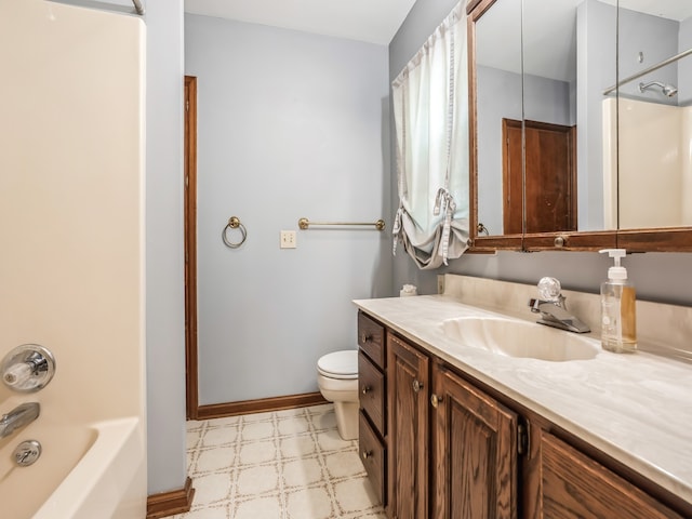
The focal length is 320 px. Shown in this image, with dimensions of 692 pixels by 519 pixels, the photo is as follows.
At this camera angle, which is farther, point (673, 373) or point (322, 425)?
point (322, 425)

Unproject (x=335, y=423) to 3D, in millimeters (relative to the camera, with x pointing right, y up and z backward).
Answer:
(-65, -1044, -2059)

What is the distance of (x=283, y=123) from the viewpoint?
7.23ft

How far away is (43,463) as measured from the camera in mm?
979

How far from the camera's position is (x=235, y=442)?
1.86 metres

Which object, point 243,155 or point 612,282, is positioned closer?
point 612,282

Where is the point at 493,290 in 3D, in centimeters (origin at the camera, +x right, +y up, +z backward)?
(62, -13, -137)

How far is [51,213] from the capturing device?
1.02 meters

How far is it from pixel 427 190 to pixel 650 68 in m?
1.02

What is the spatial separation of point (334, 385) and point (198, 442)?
2.89ft

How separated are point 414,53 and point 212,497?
2635 mm

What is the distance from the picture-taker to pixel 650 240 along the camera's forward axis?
2.53 feet

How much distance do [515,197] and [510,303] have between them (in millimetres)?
416

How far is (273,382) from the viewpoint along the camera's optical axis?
222 centimetres

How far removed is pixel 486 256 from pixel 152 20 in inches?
67.8

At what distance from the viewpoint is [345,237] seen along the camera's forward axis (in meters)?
2.35

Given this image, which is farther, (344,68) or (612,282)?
(344,68)

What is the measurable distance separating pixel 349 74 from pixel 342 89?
0.13 meters

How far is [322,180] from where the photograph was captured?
2.29 meters

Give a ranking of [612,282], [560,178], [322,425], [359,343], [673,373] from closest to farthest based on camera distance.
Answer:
1. [673,373]
2. [612,282]
3. [560,178]
4. [359,343]
5. [322,425]

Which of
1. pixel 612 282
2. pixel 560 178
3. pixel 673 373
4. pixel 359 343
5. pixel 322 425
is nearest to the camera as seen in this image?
pixel 673 373

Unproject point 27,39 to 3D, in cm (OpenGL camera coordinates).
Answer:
(-100, 69, -101)

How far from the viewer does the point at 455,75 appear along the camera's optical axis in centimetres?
151
